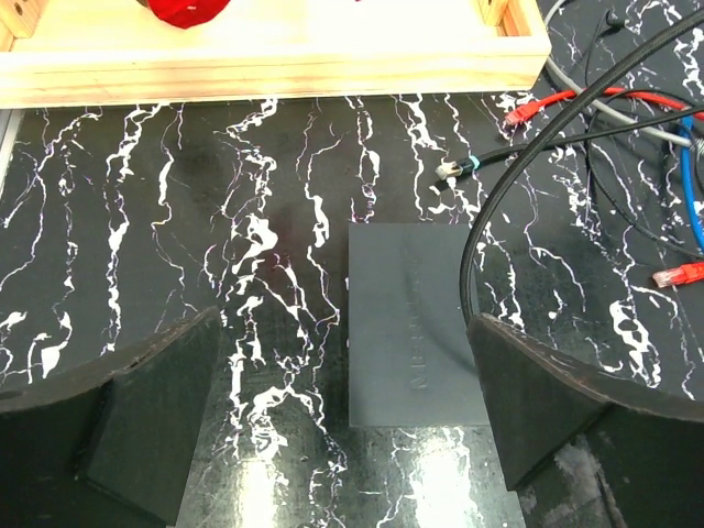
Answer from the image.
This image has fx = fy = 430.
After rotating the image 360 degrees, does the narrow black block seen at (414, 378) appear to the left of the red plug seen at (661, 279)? yes
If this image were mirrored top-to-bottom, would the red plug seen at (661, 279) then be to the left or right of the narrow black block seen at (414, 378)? right
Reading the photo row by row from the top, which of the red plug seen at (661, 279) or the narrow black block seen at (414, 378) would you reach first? the red plug
